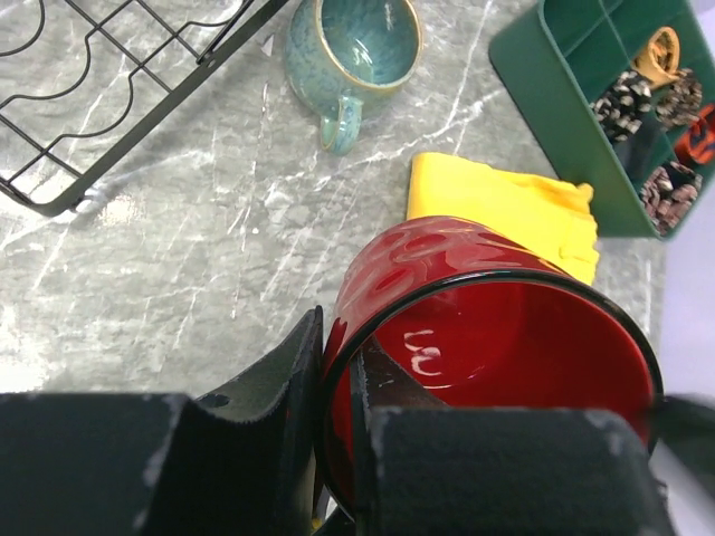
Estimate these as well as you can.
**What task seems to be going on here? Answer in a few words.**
Picking up or moving a cup

**I need the actual distance from the spot at pixel (131, 136) to the spot at pixel (447, 268), not the on-screen one. Answer in a sentence.**
They're about 257 millimeters apart.

**hey which is further back, the spot at pixel (447, 268) or the spot at pixel (131, 136)
Answer in a sentence.**
That's the spot at pixel (131, 136).

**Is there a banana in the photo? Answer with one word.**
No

**Is the surface at (676, 299) further away from the camera than the surface at (182, 146)?**
yes

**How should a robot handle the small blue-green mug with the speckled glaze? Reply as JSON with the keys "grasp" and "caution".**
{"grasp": "close the gripper gently on the handle or the rim", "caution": "it looks like ceramic, so avoid squeezing hard or dropping it"}

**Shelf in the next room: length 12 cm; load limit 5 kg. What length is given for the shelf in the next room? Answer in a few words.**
12 cm

